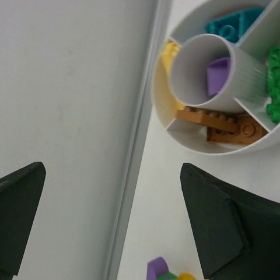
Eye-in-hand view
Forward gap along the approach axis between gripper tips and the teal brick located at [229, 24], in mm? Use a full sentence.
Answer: Ignoring sideways offset, the teal brick located at [229, 24] is ahead of the fingertips along the gripper's axis by 155 millimeters.
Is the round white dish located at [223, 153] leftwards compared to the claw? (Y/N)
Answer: N
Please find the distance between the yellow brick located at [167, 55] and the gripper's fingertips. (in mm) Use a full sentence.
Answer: The yellow brick located at [167, 55] is located 148 millimeters from the end effector's fingertips.
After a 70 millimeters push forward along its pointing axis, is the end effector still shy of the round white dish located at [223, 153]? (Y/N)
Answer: N
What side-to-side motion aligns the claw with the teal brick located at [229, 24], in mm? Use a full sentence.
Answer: In the left-right direction, the teal brick located at [229, 24] is displaced from the claw by 117 millimeters to the right.
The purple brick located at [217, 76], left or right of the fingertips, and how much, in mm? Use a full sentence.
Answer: For the fingers to line up with the purple brick located at [217, 76], the hand should shift 102 millimeters to the right.
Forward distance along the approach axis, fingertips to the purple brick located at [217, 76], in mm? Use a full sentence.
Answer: For the fingertips to be even with the purple brick located at [217, 76], the arm must advance 110 millimeters.
